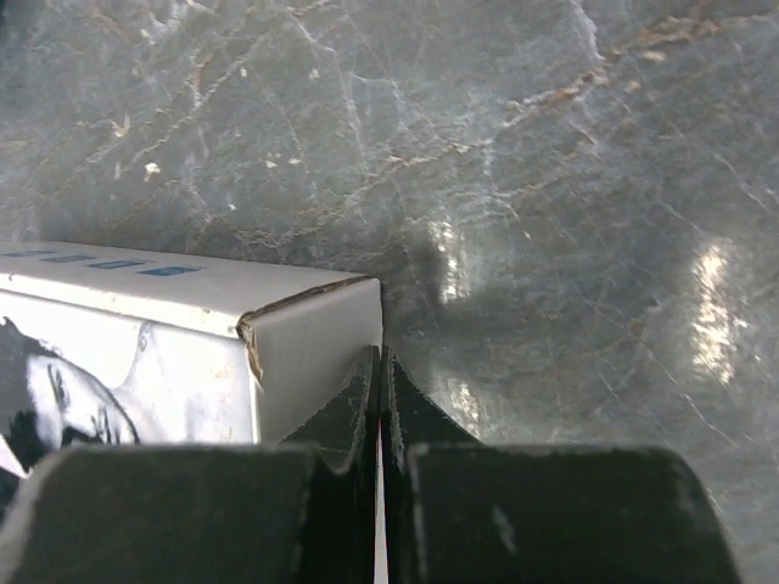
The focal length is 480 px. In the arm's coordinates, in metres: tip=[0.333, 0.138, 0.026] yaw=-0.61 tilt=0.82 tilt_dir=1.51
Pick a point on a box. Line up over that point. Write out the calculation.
Box: at (130, 347)
Spot straight below the gripper: (399, 348)
Error right in the picture ≈ -0.051 m
Error up in the picture ≈ 0.011 m
Picture right, in the arm's axes = (cos(yaw), sin(yaw)) = (cos(-0.61), sin(-0.61)) = (0.820, -0.573)
Picture up, in the arm's axes = (-sin(yaw), cos(yaw)) = (0.573, 0.820)
Move = error right × picture right + error up × picture up = -0.051 × (0.820, -0.573) + 0.011 × (0.573, 0.820) = (-0.036, 0.038) m
Target = tip + move = (0.333, 0.138) + (-0.036, 0.038) = (0.297, 0.176) m
Distance to move = √((-0.036)² + 0.038²) = 0.052 m
Lined up before the move (within 0.02 m)? 0.052 ≥ 0.02, so no
